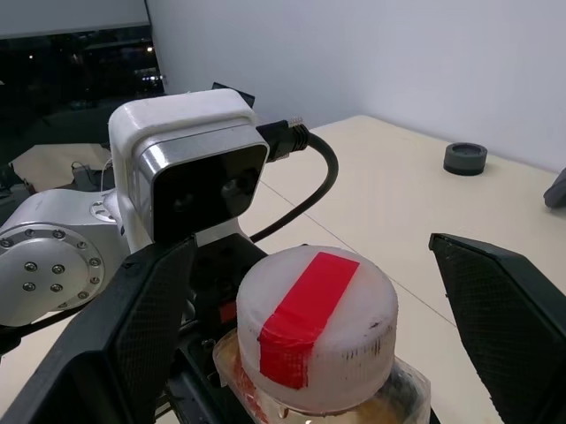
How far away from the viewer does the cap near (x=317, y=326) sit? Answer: 7.7 cm
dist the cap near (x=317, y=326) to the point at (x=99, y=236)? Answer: 14.9 cm
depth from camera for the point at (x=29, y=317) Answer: 18.5 cm
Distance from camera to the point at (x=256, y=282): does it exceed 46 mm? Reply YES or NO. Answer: YES
